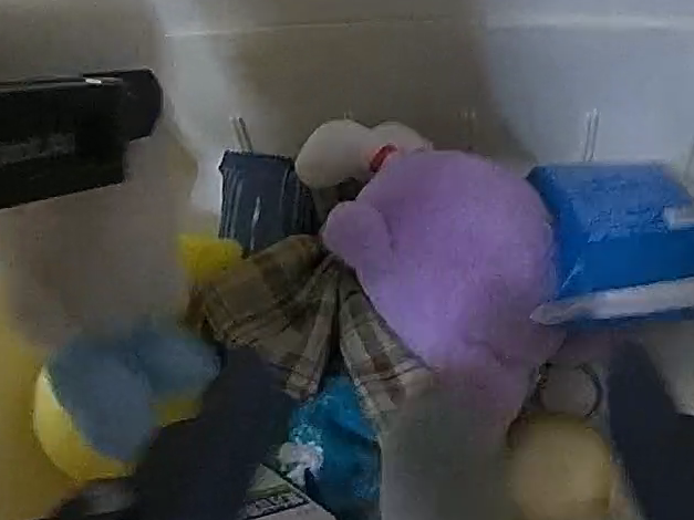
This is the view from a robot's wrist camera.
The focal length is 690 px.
The purple plush has a depth from the camera of 21.9 centimetres.
The width of the purple plush is 8.5 centimetres.
